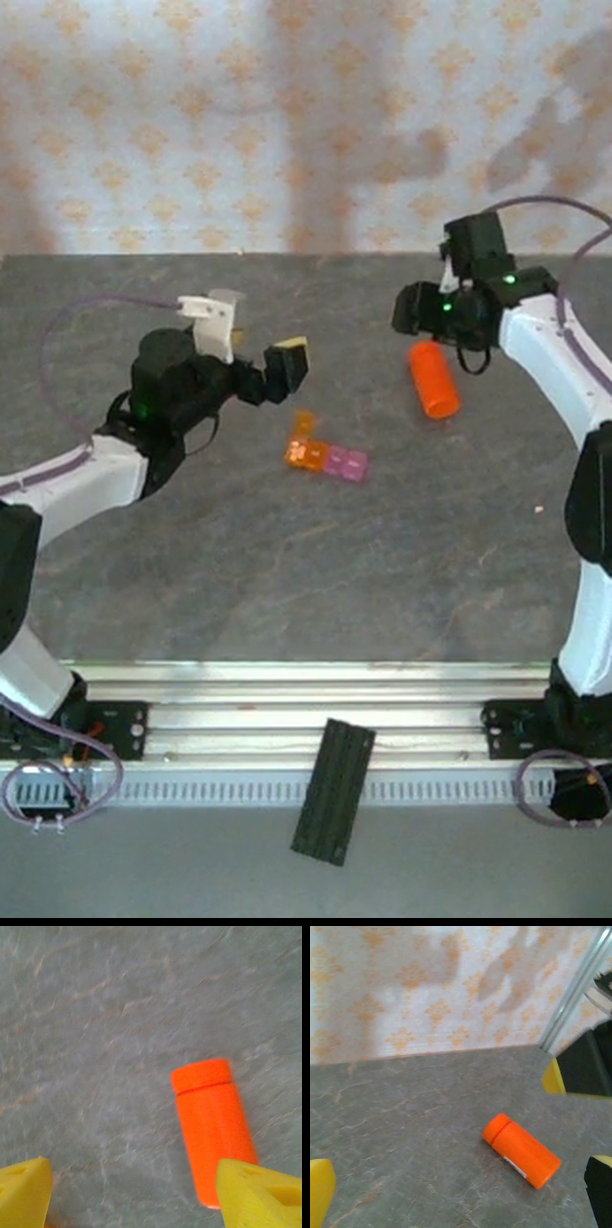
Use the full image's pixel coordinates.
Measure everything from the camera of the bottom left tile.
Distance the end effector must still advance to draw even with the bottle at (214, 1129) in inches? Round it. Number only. 3
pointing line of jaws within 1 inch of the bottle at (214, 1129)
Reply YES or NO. NO
